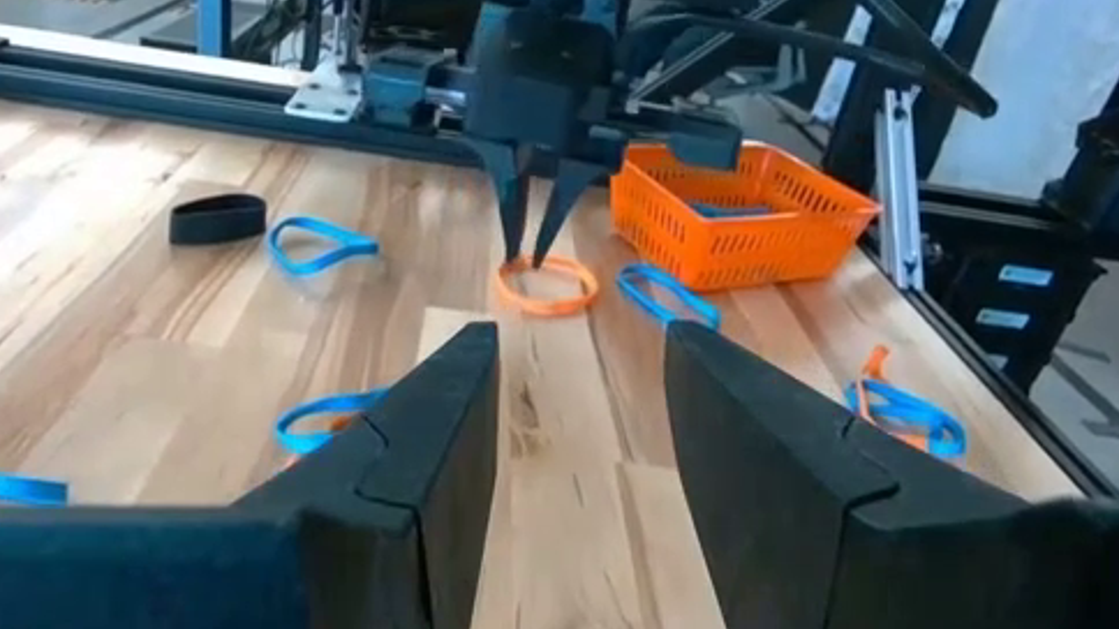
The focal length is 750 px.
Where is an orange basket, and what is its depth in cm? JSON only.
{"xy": [685, 218], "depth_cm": 43.4}
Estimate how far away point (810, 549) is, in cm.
6.5
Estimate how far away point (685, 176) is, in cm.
53.8
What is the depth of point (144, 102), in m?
0.557
